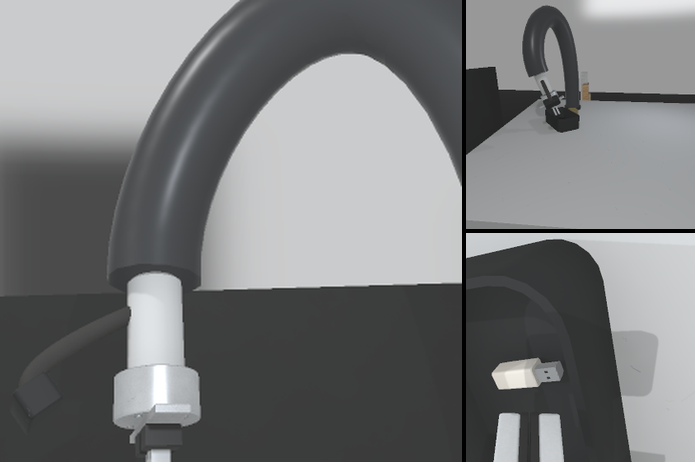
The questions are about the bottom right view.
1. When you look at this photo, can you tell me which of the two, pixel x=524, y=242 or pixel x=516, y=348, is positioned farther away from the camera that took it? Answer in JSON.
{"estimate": "pixel x=516, y=348"}
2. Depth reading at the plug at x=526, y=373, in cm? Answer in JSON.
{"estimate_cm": 13.9}
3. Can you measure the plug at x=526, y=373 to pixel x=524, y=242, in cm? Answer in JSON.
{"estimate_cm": 6.2}
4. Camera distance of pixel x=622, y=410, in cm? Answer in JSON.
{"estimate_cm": 15.3}
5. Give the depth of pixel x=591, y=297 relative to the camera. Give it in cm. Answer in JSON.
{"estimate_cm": 10.3}
